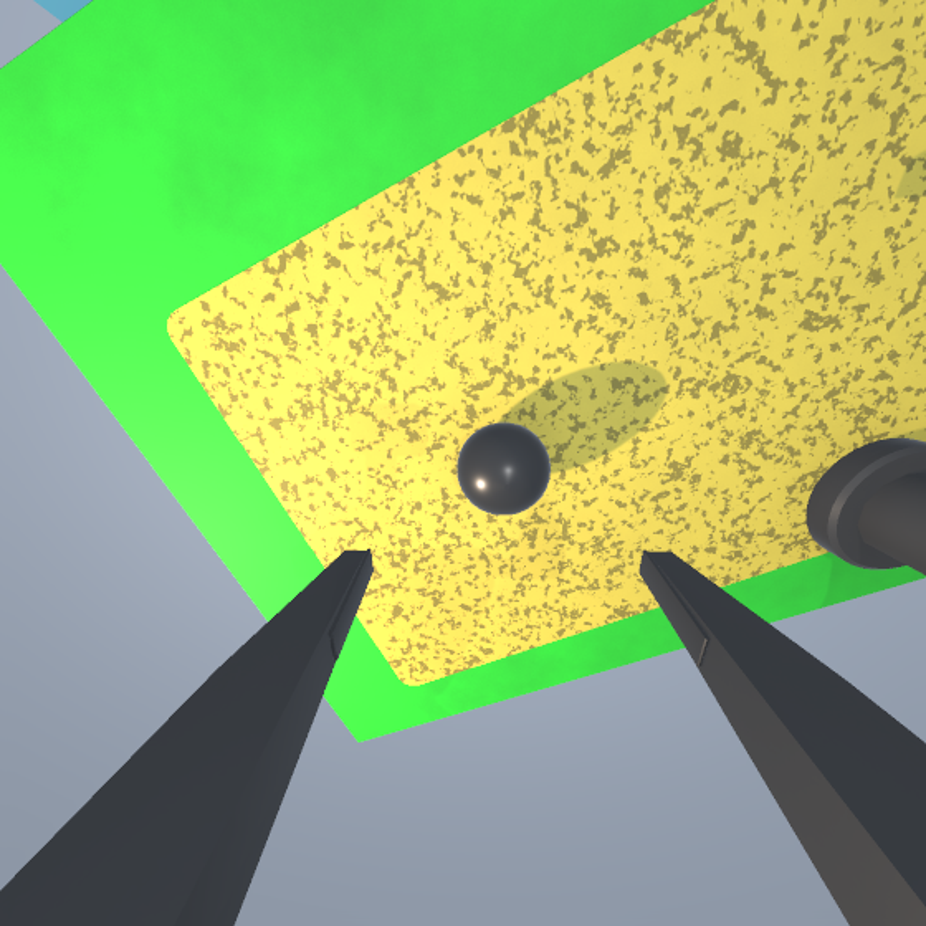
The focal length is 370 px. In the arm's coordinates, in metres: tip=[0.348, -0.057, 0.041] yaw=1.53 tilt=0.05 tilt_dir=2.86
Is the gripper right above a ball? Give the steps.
Ball: at (503, 468)
Going straight down, the gripper lands at: (492, 476)
Gap right in the image ≈ 0.006 m
Gap up in the image ≈ 0.004 m
Image right, in the arm's axes = (cos(yaw), sin(yaw)) = (cos(1.53), sin(1.53)) = (0.041, 0.999)
Image up, in the arm's axes = (-sin(yaw), cos(yaw)) = (-0.999, 0.041)
Move = gap right × image right + gap up × image up = 0.006 × (0.041, 0.999) + 0.004 × (-0.999, 0.041) = (-0.004, 0.006) m
New position = tip + move = (0.348, -0.057) + (-0.004, 0.006) = (0.344, -0.051) m
Length of the move = √((-0.004)² + 0.006²) = 0.007 m
Lined up (within 0.02 m)? 0.007 < 0.02, so yes
